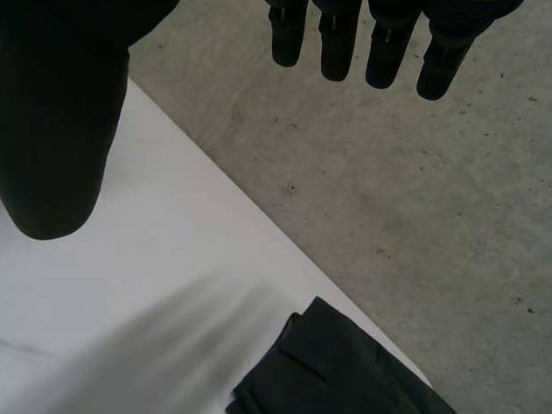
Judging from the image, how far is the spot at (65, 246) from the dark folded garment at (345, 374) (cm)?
27.1cm

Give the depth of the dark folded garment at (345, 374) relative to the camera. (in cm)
30.6cm

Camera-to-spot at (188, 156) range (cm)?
64.8cm

